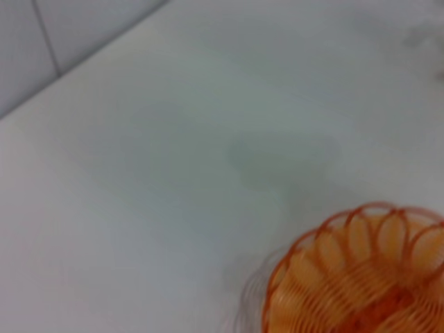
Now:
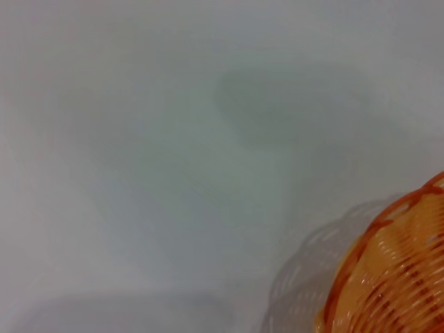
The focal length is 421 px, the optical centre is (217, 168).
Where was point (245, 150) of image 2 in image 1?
[245, 208]
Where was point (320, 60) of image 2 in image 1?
[299, 146]
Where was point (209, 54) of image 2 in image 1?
[221, 140]
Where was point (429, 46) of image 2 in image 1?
[378, 138]
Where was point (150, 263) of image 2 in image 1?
[179, 283]
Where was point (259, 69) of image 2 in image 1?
[256, 151]
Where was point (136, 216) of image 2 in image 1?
[170, 251]
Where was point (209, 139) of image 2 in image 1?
[221, 200]
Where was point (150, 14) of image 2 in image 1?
[181, 110]
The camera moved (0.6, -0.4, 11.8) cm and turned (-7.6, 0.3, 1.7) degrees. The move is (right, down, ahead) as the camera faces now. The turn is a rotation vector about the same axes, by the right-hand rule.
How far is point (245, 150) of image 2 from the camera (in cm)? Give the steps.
Match in image 1: (245, 208)
Lens distortion: small
Without the rotation = (245, 208) rotated by (7.6, -0.3, -1.7) degrees = (243, 151)
Disparity in x = 243 - 245 = -2 px, too small to triangulate
Depth ≈ 26.2 cm
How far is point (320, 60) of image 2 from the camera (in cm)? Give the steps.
Match in image 1: (299, 146)
Lens distortion: small
Without the rotation = (299, 146) rotated by (7.6, -0.3, -1.7) degrees = (296, 87)
Disparity in y = 87 - 60 = 27 px
Pixels from centre = 87 - 168 = -81 px
Depth = (focal length × move down - pixels from centre × move ahead) / disparity = (421 × (-0.4) - (-81) × 11.8) / 27 = (-168.4 - (-955.8)) / 27 = 787.4 / 27 = 29.2 cm
